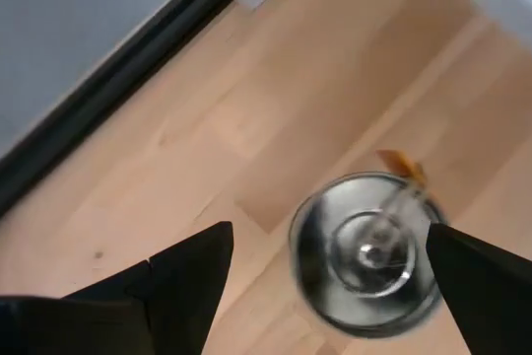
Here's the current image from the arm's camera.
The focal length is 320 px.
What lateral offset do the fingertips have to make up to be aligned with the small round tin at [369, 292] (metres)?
right 0.041
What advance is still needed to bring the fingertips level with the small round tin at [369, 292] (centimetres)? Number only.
9.5
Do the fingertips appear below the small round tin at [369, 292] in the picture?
no
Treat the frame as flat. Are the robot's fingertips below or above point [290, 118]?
below
